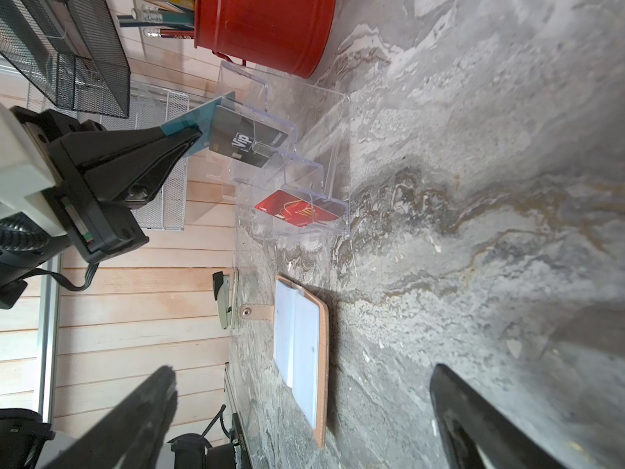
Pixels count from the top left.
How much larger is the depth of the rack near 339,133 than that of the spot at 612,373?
about 14.0 centimeters
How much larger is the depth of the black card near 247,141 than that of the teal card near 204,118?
about 3.3 centimeters
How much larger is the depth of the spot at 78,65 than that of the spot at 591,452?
about 45.9 centimeters
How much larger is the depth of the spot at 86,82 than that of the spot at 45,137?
about 38.1 centimeters
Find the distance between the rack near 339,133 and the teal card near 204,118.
about 10.6 centimeters
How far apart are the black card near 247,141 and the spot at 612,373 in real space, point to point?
about 22.5 centimeters
